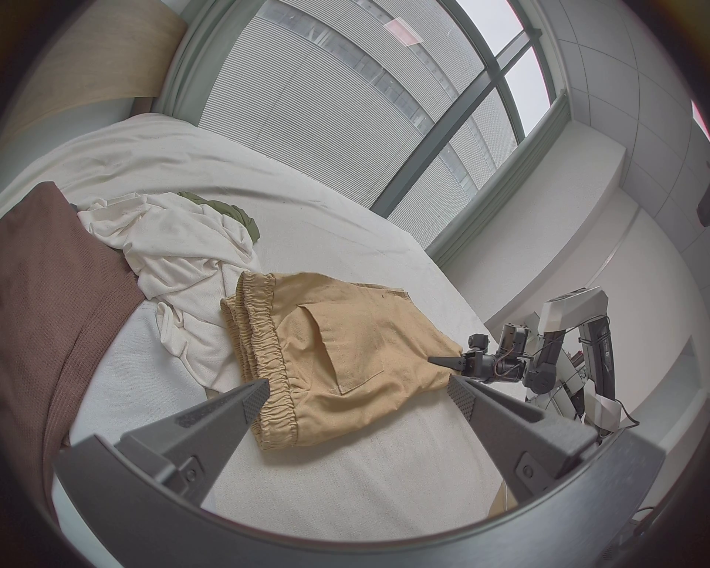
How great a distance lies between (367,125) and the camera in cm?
100.8

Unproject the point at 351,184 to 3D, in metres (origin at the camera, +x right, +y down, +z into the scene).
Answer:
(-0.025, -0.715, 1.276)

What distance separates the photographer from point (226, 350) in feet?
0.509

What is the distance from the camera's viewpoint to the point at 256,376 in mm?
137

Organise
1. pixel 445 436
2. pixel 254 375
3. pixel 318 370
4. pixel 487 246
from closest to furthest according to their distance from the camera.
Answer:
pixel 254 375
pixel 318 370
pixel 445 436
pixel 487 246

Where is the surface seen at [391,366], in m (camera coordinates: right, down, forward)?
(0.049, 0.112, 0.245)

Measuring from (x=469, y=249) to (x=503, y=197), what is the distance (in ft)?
2.208

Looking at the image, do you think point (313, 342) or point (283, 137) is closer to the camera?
point (313, 342)

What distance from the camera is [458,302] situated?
947 mm

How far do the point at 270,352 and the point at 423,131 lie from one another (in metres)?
1.653

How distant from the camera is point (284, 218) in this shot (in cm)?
44.5

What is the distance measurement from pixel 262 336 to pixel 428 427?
297 mm

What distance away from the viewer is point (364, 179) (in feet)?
4.224

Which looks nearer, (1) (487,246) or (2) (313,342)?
(2) (313,342)

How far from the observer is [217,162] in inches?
17.26

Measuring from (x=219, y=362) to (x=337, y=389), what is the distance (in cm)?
11.5

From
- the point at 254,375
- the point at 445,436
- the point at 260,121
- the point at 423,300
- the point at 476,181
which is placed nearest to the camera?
the point at 254,375

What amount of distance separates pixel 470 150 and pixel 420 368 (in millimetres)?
1798

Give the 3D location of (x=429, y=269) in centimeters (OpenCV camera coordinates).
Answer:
(43.0, -8.3, 105.6)

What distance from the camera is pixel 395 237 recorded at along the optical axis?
1.104 m

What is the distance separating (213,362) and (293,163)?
1.210 m

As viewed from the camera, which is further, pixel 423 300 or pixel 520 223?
pixel 520 223

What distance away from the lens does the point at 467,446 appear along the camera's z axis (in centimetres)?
26.1
